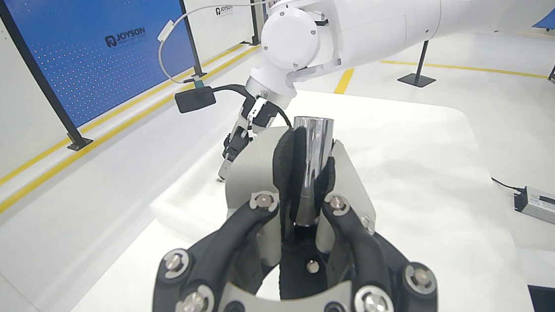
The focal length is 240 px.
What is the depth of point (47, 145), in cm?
173.5
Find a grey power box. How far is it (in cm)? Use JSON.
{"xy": [542, 201], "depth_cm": 106.3}
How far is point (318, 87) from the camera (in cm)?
243.0
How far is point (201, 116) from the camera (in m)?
2.037
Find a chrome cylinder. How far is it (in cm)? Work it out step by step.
Position in the image: (317, 128)
Edge pixels: (306, 225), (314, 117)
Size in the image = sqrt((314 - 306)^2 + (225 - 117)^2) = 108 px
Real size ≈ 5.1 cm
Depth = focal length * real size / size in the image = 240 * 5.1 / 108 = 11.3 cm
